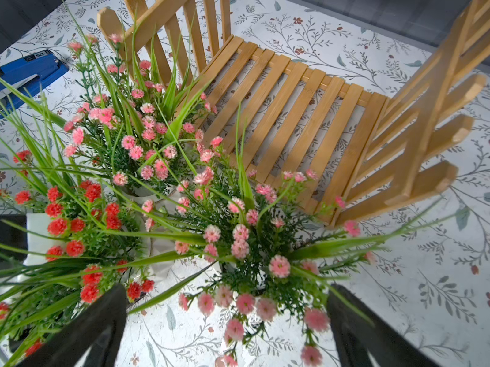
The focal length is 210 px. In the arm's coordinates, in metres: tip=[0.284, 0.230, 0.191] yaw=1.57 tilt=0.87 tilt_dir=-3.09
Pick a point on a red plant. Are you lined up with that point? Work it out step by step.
Red plant: at (78, 222)
Spot straight below the gripper: (235, 294)
Error right in the picture ≈ -0.117 m
Error up in the picture ≈ 0.041 m
Picture right, in the arm's axes = (cos(yaw), sin(yaw)) = (cos(1.57), sin(1.57)) = (0.001, 1.000)
Picture up, in the arm's axes = (-sin(yaw), cos(yaw)) = (-1.000, 0.001)
Move = error right * picture right + error up * picture up = -0.117 * (0.001, 1.000) + 0.041 * (-1.000, 0.001) = (-0.041, -0.117) m
Target = tip + move = (0.284, 0.230) + (-0.041, -0.117) = (0.243, 0.113) m
Distance to move = sqrt((-0.041)^2 + (-0.117)^2) = 0.124 m
Lined up (within 0.02 m)? 0.124 >= 0.02, so no
